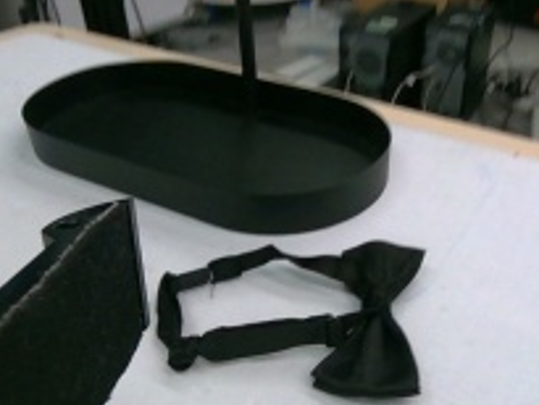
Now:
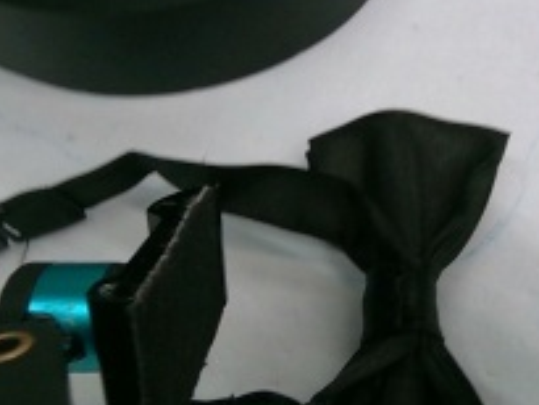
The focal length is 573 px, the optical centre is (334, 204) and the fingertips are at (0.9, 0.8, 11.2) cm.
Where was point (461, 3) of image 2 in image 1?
[415, 208]
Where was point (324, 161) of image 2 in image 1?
[347, 255]
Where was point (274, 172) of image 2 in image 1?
[327, 257]
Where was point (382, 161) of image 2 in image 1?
[370, 256]
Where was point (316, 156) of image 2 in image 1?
[344, 254]
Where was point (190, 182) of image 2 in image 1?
[291, 260]
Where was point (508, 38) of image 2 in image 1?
[435, 222]
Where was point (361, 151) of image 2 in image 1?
[363, 252]
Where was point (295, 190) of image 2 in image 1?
[335, 263]
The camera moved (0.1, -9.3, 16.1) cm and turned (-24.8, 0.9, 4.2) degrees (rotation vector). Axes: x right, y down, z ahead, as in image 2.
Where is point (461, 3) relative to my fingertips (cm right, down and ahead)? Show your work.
Same point in image 1: (415, 208)
Lens distortion: small
With the camera's turn undone = (415, 208) rotated by (24.8, -0.9, -4.2) degrees = (404, -62)
Parallax in y = -62 - 3 = -65 px
Pixels from centre = -62 - 204 = -266 px
Depth = (focal length * move down - pixels from centre * move ahead) / parallax = (573 * (-9.3) - (-266) * 16.1) / (-65) = (-5328.9 - (-4282.6)) / (-65) = -1046.3 / (-65) = 16.1 cm
Right of the camera = (x - centre x) * depth / focal length = (461 - 334) * 16.1 / 573 = 3.6 cm
Down from the camera = (y - centre y) * depth / focal length = (3 - 204) * 16.1 / 573 = -5.6 cm
From the fingertips = (right, down, depth) - fingertips = (3.6, -5.6, 16.1) - (0.9, 0.8, 11.2) = (2.7, -6.4, 4.9) cm
Between the fingers? no
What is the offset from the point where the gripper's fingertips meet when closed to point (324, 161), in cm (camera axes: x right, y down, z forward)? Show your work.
Same point in image 1: (347, 255)
Lens distortion: small
With the camera's turn undone = (347, 255) rotated by (24.8, -0.9, -4.2) degrees = (333, -2)
Parallax in y = -2 - 161 = -163 px
Pixels from centre = -2 - 204 = -206 px
Depth = (focal length * move down - pixels from centre * move ahead) / parallax = (573 * (-9.3) - (-206) * 16.1) / (-163) = (-5328.9 - (-3316.6)) / (-163) = -2012.3 / (-163) = 12.3 cm
Right of the camera = (x - centre x) * depth / focal length = (324 - 334) * 12.3 / 573 = -0.2 cm
Down from the camera = (y - centre y) * depth / focal length = (161 - 204) * 12.3 / 573 = -0.9 cm
From the fingertips = (right, down, depth) - fingertips = (-0.2, -0.9, 12.3) - (0.9, 0.8, 11.2) = (-1.1, -1.7, 1.1) cm
Between the fingers? no
